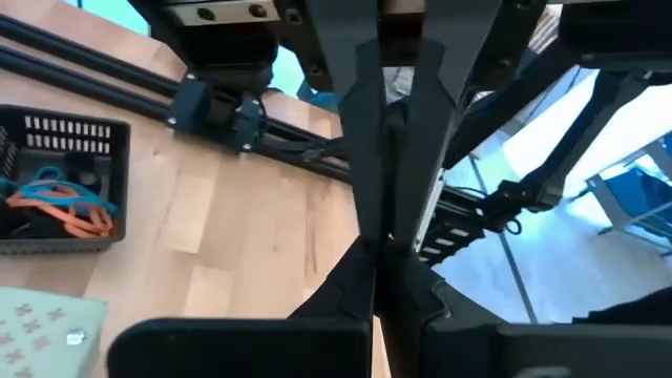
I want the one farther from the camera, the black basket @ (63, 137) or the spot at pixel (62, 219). the black basket @ (63, 137)
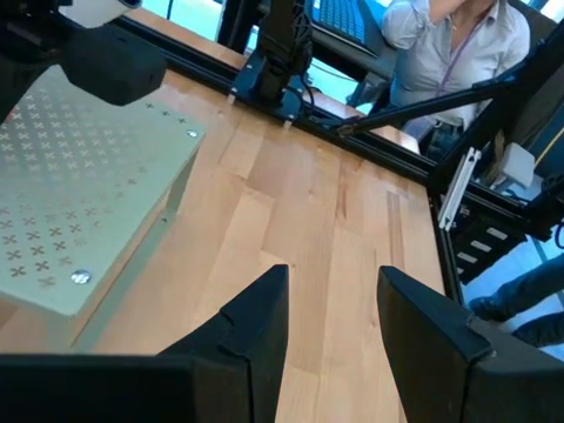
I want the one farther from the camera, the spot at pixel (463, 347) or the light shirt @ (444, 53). the light shirt @ (444, 53)
